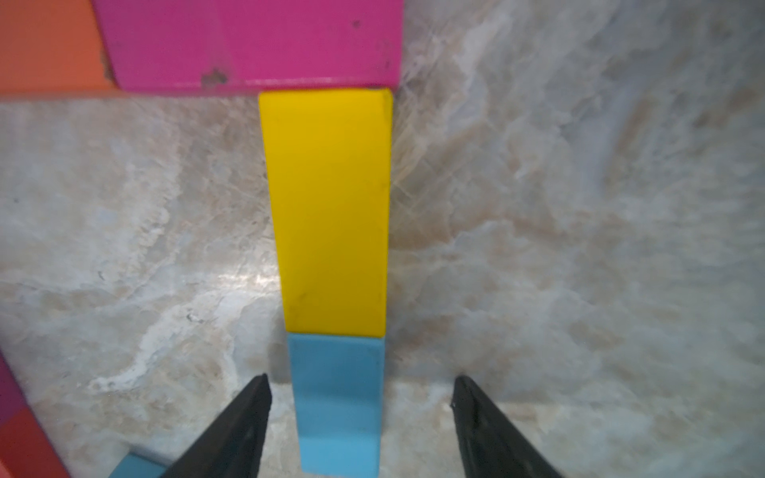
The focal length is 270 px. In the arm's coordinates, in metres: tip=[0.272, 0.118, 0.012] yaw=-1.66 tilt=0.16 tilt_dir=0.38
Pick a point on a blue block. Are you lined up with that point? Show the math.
Blue block: at (337, 410)
Where the gripper would land: (367, 391)
Gap right in the picture ≈ -0.009 m
Gap up in the picture ≈ 0.001 m
Picture right, in the arm's axes = (cos(yaw), sin(yaw)) = (cos(-1.66), sin(-1.66)) = (-0.089, -0.996)
Picture up, in the arm's axes = (-sin(yaw), cos(yaw)) = (0.996, -0.089)
Move = gap right * picture right + gap up * picture up = -0.009 * (-0.089, -0.996) + 0.001 * (0.996, -0.089) = (0.002, 0.009) m
Goal = tip + move = (0.272, 0.118) + (0.002, 0.009) = (0.274, 0.127) m
Length of the move = sqrt(0.002^2 + 0.009^2) = 0.009 m
Lined up (within 0.02 m)? 0.009 < 0.02, so yes
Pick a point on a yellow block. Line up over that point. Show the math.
Yellow block: at (331, 206)
Where the gripper would land: (367, 391)
Gap right in the picture ≈ -0.009 m
Gap up in the picture ≈ 0.064 m
Picture right, in the arm's axes = (cos(yaw), sin(yaw)) = (cos(-1.66), sin(-1.66)) = (-0.089, -0.996)
Picture up, in the arm's axes = (-sin(yaw), cos(yaw)) = (0.996, -0.089)
Move = gap right * picture right + gap up * picture up = -0.009 * (-0.089, -0.996) + 0.064 * (0.996, -0.089) = (0.065, 0.003) m
Goal = tip + move = (0.272, 0.118) + (0.065, 0.003) = (0.337, 0.121) m
Length of the move = sqrt(0.065^2 + 0.003^2) = 0.065 m
Lined up already (within 0.02 m)? 0.065 >= 0.02, so no
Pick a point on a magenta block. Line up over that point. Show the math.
Magenta block: at (248, 41)
Where the gripper would land: (367, 391)
Gap right in the picture ≈ -0.025 m
Gap up in the picture ≈ 0.096 m
Picture right, in the arm's axes = (cos(yaw), sin(yaw)) = (cos(-1.66), sin(-1.66)) = (-0.089, -0.996)
Picture up, in the arm's axes = (-sin(yaw), cos(yaw)) = (0.996, -0.089)
Move = gap right * picture right + gap up * picture up = -0.025 * (-0.089, -0.996) + 0.096 * (0.996, -0.089) = (0.098, 0.016) m
Goal = tip + move = (0.272, 0.118) + (0.098, 0.016) = (0.370, 0.134) m
Length of the move = sqrt(0.098^2 + 0.016^2) = 0.099 m
Lined up already (within 0.02 m)? 0.099 >= 0.02, so no
